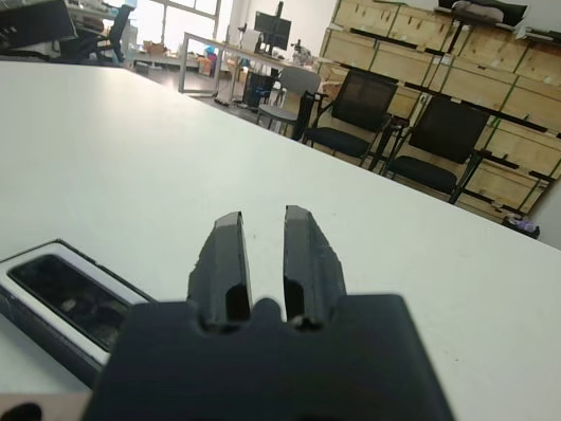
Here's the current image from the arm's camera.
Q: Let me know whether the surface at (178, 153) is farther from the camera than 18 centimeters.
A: Yes.
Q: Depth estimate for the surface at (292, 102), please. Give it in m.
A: It's roughly 2.585 meters from the lens.
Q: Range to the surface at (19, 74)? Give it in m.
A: Maybe 0.605 meters.
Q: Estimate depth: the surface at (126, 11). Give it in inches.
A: It's 99.2 inches away.
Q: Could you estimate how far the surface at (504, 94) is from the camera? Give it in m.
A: The depth is 2.202 meters.
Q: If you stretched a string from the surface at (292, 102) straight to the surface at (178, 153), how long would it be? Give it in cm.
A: Straight line: 228.2 centimeters.
